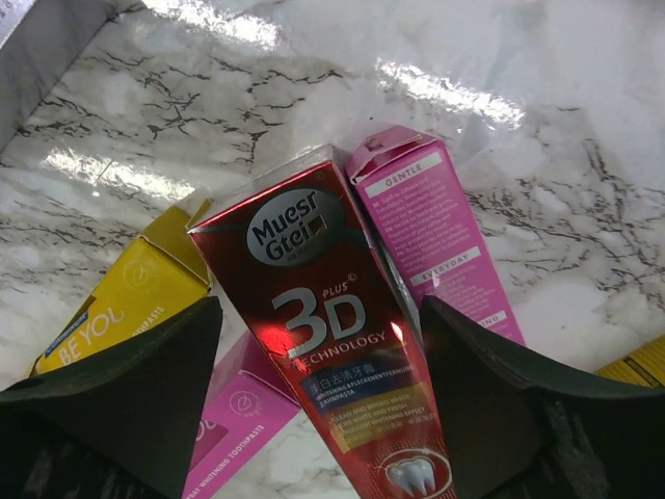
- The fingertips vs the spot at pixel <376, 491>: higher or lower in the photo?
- higher
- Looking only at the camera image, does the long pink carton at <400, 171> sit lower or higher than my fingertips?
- higher
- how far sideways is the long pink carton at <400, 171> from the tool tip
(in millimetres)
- 28 mm right
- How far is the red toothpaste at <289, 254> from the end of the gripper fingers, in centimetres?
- 2.3 cm
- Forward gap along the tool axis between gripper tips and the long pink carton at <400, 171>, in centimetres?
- 2.6 cm
